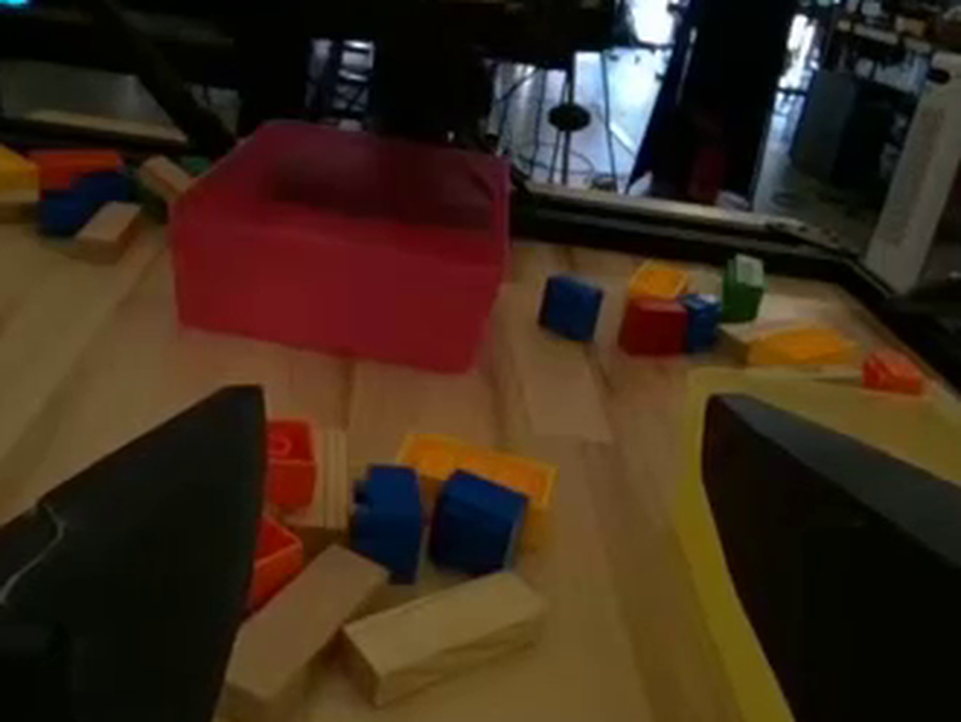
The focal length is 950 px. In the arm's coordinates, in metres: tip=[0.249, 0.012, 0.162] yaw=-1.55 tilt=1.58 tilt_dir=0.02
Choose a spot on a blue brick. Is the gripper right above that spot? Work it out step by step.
Blue brick: pixel (476, 531)
Where the gripper would land: below the picture
Offset right in the picture ≈ 0.036 m
Offset up in the picture ≈ 0.200 m
Picture right, in the arm's axes = (cos(yaw), sin(yaw)) = (cos(-1.55), sin(-1.55)) = (0.021, -1.000)
Picture up, in the arm's axes = (-sin(yaw), cos(yaw)) = (1.000, 0.021)
Move = offset right × picture right + offset up × picture up = 0.036 × (0.021, -1.000) + 0.200 × (1.000, 0.021) = (0.201, -0.032) m
Goal = tip + move = (0.249, 0.012) + (0.201, -0.032) = (0.450, -0.020) m
Length of the move = √(0.201² + (-0.032)²) = 0.204 m
Lined up (within 0.02 m)? 0.204 ≥ 0.02, so no
